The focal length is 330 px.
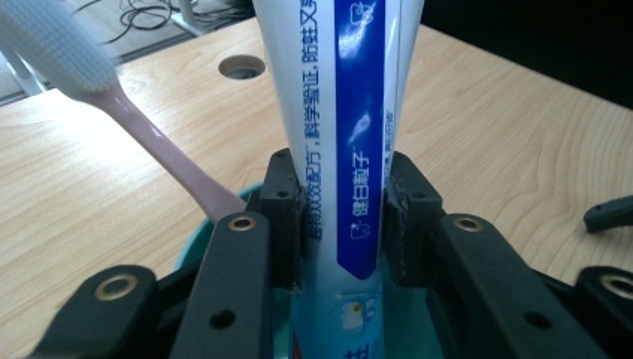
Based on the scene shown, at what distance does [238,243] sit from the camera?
0.069 m

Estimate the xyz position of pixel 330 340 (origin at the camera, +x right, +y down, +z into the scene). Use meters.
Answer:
(0.004, 0.043, 0.087)

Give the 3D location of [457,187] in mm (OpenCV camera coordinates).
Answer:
(110, 6, 253)

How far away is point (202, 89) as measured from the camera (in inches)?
12.35

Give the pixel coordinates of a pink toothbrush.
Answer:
[141,127]

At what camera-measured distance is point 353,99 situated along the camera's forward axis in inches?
3.08

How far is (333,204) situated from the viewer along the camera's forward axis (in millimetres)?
84

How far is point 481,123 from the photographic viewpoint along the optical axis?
308 millimetres

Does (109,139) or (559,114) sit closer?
(109,139)

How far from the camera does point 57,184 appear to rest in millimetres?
229

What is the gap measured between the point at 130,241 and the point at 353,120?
186mm

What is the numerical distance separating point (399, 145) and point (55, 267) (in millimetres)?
256

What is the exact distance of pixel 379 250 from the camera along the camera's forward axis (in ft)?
0.289

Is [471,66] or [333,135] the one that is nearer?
[333,135]

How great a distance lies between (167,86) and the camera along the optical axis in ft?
1.025

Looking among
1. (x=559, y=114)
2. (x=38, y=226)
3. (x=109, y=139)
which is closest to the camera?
(x=38, y=226)

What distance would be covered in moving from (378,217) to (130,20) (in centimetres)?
186.8

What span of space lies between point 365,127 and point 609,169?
313 millimetres
